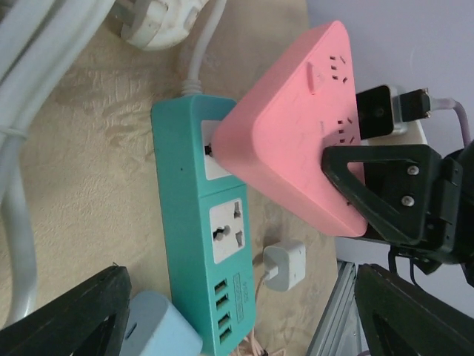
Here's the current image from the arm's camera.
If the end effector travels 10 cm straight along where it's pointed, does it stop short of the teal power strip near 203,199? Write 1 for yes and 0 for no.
0

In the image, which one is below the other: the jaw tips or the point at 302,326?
the point at 302,326

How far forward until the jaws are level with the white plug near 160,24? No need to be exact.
~9 cm

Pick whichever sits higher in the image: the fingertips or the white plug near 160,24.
the white plug near 160,24

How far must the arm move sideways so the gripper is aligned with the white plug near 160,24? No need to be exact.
4 cm to the left

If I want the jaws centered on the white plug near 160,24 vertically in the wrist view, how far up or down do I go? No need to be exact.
8 cm up

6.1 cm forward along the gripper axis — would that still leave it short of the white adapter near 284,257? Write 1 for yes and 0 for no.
1

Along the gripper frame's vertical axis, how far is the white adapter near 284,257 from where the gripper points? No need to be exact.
11 cm down

